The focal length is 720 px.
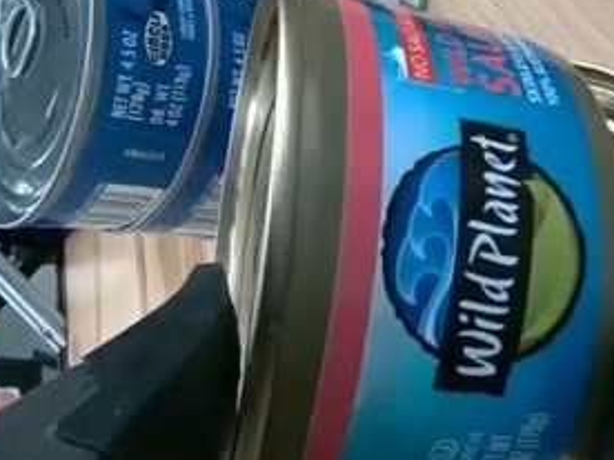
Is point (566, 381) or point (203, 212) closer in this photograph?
point (566, 381)

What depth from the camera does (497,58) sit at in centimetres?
9.3

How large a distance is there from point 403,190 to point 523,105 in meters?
0.021

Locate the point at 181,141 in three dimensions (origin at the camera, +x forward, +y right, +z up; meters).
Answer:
(0.172, -0.030, 0.021)

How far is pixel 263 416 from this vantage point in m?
0.081

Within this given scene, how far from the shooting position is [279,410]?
0.081m

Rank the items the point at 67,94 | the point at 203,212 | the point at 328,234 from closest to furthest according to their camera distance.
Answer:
the point at 328,234 < the point at 67,94 < the point at 203,212

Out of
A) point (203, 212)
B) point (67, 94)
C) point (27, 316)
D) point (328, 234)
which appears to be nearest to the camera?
point (328, 234)

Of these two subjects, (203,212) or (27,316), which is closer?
(203,212)

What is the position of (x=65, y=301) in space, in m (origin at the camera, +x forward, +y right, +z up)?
(0.684, -0.223, -0.065)

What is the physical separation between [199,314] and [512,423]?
0.040m

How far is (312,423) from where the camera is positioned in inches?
3.22

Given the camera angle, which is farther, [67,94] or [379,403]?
[67,94]

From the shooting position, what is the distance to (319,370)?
8.0 centimetres

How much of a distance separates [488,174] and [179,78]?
0.333ft

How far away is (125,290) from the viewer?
1.983 feet

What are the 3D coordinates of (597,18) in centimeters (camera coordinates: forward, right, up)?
(27.2, 11.4, 8.3)

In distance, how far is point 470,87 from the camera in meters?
0.087

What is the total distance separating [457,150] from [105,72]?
9.9 centimetres

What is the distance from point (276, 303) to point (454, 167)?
2.5 cm

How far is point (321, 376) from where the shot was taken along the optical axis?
80mm

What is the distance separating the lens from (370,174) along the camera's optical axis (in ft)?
0.262
